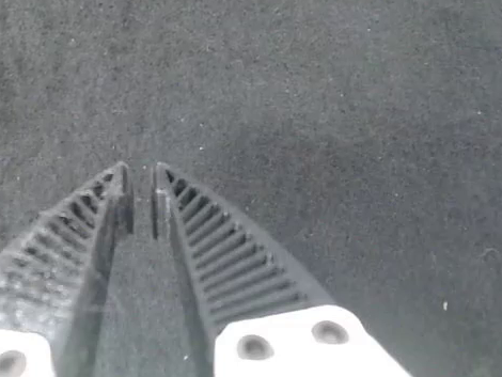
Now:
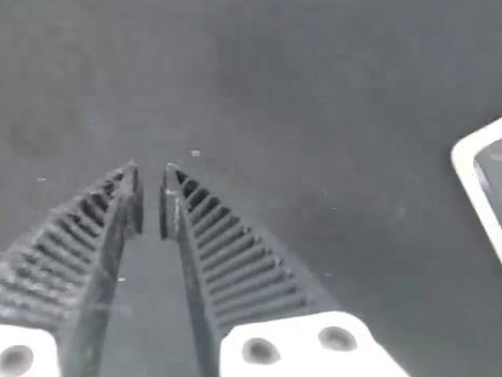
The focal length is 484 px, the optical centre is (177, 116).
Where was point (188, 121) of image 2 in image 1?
[451, 275]
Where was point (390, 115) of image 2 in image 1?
out of view
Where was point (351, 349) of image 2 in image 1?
on the gripper
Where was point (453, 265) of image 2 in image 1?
out of view
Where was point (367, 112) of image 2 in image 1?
out of view
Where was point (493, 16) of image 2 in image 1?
out of view
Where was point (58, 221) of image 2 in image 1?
on the gripper
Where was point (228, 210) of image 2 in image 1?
on the gripper
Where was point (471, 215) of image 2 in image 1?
out of view
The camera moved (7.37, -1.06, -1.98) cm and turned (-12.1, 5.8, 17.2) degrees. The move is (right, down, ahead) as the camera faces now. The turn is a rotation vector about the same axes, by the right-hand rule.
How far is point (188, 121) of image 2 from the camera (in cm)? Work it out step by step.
In image 1: (451, 275)
Lens distortion: small
With the camera's turn undone = (451, 275) rotated by (12.1, -5.8, -17.2) degrees = (401, 91)
Shift in x = 401 - 188 = 213 px
Pixels from centre = 401 - 177 = 224 px
Depth = (focal length * move right - pixels from centre * move ahead) / shift = (484 * 7.37 - 224 * (-1.98)) / 213 = (3567.08 - (-443.52)) / 213 = 4010.6 / 213 = 18.8 cm
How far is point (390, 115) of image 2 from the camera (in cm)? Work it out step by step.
In image 1: out of view, so can't triangulate
Estimated depth ~ 19.0 cm
